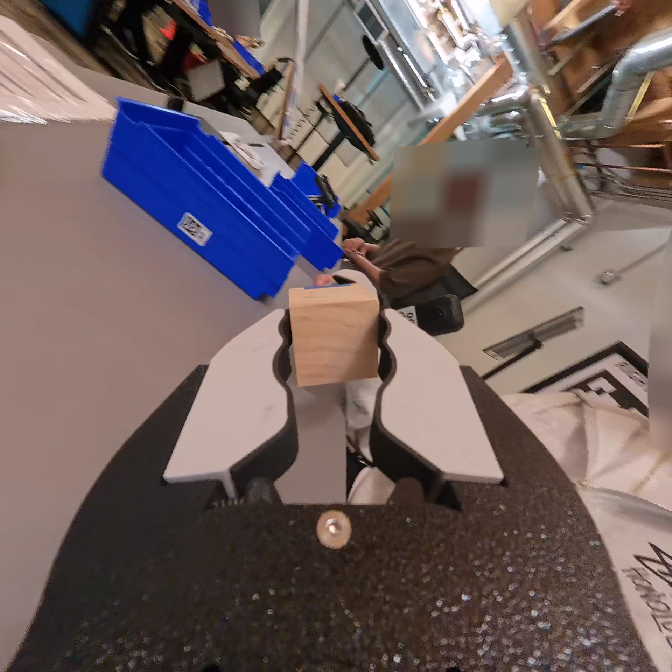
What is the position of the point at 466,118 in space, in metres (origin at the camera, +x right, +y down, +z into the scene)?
(1.552, -2.590, 3.357)

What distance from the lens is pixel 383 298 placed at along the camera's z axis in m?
0.343

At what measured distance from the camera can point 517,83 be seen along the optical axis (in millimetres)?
3163

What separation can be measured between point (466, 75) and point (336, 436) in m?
5.438

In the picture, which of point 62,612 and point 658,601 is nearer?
point 62,612

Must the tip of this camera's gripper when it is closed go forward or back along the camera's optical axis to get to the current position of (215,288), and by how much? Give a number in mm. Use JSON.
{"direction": "forward", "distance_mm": 279}

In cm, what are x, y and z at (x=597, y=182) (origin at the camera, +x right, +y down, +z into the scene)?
(335.3, -196.9, 361.8)

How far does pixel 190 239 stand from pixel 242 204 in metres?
0.192

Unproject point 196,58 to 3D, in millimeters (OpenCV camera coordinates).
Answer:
(-1699, -3378, 3434)

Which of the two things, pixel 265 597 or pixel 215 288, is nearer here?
pixel 265 597

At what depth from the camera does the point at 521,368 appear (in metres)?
3.065

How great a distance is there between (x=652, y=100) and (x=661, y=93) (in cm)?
6.4

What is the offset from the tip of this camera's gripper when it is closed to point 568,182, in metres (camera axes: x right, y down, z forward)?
(2.656, -1.741, 3.076)

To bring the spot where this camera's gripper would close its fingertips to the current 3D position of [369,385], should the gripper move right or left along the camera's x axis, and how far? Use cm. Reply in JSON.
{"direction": "right", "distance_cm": 5.4}

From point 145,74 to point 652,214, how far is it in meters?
5.552

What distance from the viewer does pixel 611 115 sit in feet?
7.831

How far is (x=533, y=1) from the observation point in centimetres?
274.9

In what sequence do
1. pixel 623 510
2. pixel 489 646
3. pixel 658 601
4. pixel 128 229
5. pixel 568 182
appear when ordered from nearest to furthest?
pixel 489 646
pixel 658 601
pixel 623 510
pixel 128 229
pixel 568 182

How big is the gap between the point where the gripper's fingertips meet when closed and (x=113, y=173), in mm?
439

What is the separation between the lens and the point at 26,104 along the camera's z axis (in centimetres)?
36.6

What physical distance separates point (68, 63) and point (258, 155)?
0.844 metres

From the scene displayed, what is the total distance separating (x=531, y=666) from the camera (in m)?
0.036

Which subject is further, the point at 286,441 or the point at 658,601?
the point at 658,601

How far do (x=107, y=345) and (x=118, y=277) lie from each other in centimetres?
9.6

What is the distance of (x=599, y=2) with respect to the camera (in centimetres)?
244.3

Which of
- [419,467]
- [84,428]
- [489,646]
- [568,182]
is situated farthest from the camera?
[568,182]

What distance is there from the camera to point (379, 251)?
1368mm
